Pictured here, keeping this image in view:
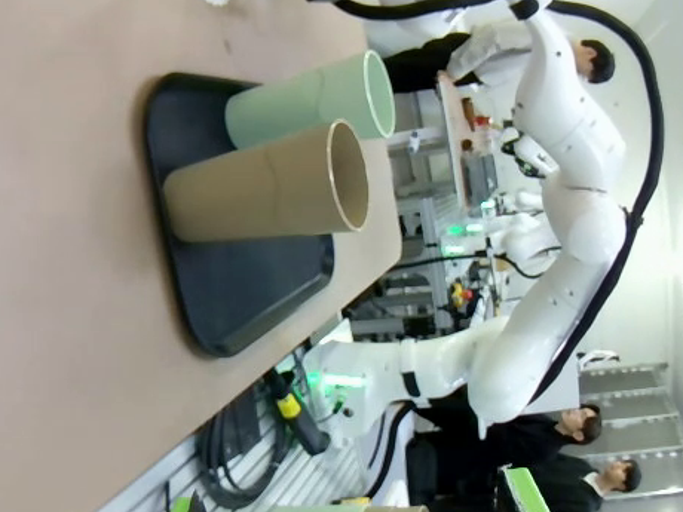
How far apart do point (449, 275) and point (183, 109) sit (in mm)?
2000

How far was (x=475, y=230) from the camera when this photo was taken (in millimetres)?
2715

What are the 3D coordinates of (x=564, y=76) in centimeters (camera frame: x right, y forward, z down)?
(29.3, 64.7, -23.9)

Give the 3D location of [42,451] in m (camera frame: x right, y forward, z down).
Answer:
(-0.189, 0.290, 0.122)

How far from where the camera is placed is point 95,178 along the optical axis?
1.204 ft

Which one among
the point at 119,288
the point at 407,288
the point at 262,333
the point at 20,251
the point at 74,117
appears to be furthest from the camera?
the point at 407,288

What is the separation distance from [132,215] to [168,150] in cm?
7.8

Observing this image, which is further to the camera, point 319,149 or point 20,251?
point 319,149

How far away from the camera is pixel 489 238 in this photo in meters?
2.399

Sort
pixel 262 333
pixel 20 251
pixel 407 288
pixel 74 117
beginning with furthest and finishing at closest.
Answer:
pixel 407 288
pixel 262 333
pixel 74 117
pixel 20 251

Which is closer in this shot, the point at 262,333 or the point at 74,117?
the point at 74,117

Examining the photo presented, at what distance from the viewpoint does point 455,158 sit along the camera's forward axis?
2252 millimetres

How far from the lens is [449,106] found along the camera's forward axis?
2285 millimetres

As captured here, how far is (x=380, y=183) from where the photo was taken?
1036mm

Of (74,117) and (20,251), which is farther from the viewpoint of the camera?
(74,117)

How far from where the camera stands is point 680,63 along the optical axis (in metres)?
3.653

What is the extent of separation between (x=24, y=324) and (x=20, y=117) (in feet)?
0.441

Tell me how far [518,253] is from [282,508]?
1787 mm

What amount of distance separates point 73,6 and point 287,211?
0.234 m

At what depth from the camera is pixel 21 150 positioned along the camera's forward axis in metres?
0.304

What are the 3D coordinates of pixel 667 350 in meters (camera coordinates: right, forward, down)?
(3.162, 4.532, 0.867)

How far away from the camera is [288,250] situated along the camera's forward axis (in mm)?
641

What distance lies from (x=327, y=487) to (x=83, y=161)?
0.838 meters
